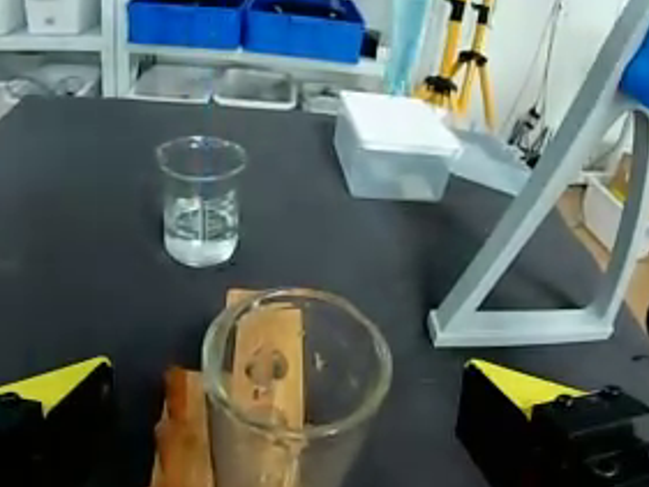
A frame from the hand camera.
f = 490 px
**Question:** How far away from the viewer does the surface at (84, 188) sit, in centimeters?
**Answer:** 42 cm

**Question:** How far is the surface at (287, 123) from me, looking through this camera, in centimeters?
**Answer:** 61 cm

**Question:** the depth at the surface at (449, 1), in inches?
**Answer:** 57 in

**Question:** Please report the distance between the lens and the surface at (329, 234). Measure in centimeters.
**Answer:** 43 cm

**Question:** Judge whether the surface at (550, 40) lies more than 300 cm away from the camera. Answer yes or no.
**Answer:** No

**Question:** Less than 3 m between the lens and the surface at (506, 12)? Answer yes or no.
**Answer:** Yes

